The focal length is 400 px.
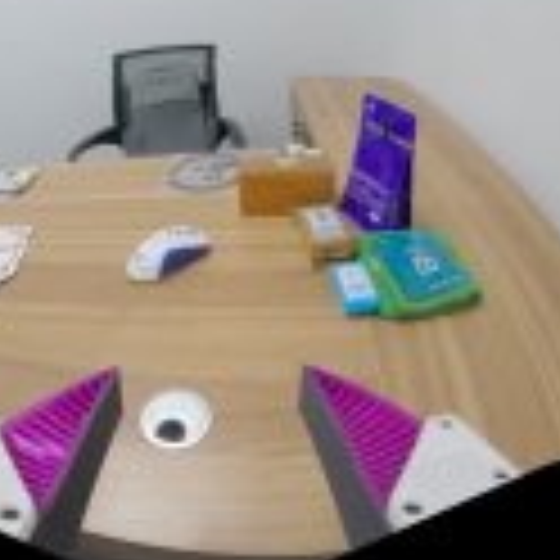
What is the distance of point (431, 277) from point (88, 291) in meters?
0.445

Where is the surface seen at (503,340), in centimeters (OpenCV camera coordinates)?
(28.2, 8.5, 42.8)

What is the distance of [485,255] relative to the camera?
55.5 cm

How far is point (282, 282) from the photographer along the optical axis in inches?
20.07

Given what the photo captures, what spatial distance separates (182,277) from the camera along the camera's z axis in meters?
0.510

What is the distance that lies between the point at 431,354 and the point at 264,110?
5.384 feet

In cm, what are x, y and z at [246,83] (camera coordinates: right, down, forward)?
(-13.2, -91.3, 168.9)

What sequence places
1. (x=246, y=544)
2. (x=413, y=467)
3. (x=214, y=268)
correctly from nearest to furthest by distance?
(x=413, y=467)
(x=246, y=544)
(x=214, y=268)

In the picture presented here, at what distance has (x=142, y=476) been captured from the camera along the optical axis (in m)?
0.305

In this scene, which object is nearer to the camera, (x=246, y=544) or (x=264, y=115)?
(x=246, y=544)

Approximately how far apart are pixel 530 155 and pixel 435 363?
0.594 meters

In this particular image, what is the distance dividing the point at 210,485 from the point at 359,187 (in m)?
0.460

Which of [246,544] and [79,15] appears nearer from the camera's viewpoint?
[246,544]

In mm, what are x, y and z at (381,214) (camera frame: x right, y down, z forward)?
(149, -89, 553)

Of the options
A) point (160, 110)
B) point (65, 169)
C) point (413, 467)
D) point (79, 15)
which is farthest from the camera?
point (79, 15)

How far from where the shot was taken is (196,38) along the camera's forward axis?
1.534 m

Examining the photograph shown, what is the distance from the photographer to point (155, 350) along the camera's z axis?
41.8cm

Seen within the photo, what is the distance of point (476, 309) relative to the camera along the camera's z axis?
0.470 m

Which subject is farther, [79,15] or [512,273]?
[79,15]

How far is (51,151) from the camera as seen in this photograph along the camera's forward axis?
1.831 meters

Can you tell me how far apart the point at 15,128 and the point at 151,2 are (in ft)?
3.472

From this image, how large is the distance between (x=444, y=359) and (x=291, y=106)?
1.292 metres

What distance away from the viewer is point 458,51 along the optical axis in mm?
931
